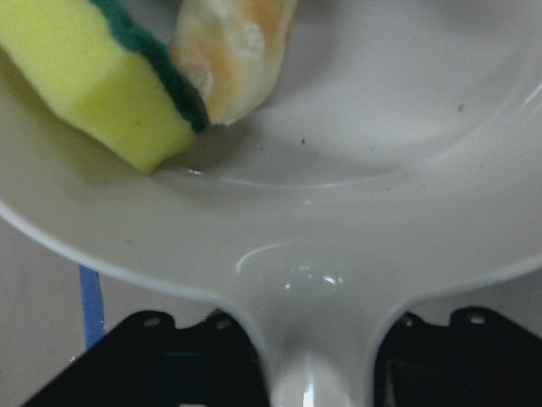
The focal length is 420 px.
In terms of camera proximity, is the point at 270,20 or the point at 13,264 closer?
the point at 270,20

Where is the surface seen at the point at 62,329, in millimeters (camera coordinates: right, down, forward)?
(-99, 60, 201)

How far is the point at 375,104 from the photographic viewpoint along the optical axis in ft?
0.523

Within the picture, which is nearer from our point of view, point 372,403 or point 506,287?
point 372,403

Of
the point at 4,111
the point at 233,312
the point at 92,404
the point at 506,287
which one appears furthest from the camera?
the point at 506,287

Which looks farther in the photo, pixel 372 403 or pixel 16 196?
pixel 16 196

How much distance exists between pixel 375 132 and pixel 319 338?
8.4cm

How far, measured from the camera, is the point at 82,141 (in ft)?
0.491

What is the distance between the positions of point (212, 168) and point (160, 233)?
37mm

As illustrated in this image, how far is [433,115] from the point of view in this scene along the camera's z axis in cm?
15.8

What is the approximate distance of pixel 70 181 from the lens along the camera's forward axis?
143 millimetres

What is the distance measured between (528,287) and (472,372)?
0.391 ft

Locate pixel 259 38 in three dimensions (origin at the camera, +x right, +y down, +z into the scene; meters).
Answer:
(-0.003, -0.050, 0.126)

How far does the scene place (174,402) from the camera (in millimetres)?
97

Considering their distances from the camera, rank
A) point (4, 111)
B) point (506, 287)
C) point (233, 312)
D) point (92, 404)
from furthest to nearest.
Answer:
1. point (506, 287)
2. point (4, 111)
3. point (233, 312)
4. point (92, 404)

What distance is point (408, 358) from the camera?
9.8cm

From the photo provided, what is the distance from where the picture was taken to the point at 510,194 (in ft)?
0.467

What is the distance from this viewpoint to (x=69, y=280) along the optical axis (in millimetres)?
193

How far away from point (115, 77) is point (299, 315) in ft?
0.284

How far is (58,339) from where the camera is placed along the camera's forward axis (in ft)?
0.662

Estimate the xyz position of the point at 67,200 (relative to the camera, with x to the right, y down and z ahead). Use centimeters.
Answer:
(-6.7, -0.1, 13.8)

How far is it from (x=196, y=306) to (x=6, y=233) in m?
0.090

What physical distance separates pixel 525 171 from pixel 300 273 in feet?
0.283
